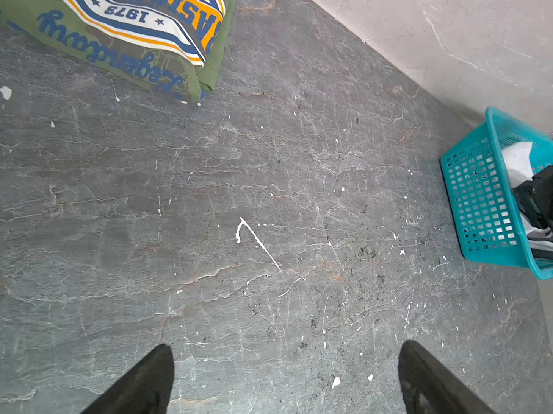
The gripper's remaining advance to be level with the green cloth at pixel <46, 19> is 7 inches.
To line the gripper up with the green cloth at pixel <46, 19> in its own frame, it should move 7 inches left and 5 inches up.
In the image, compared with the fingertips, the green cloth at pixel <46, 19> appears higher.
